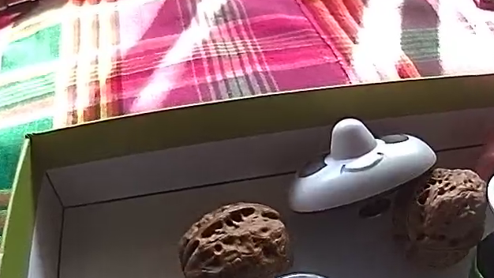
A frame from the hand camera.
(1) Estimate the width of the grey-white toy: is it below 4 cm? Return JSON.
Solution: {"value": true}
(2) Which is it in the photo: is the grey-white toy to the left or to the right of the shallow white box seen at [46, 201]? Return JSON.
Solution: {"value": "right"}
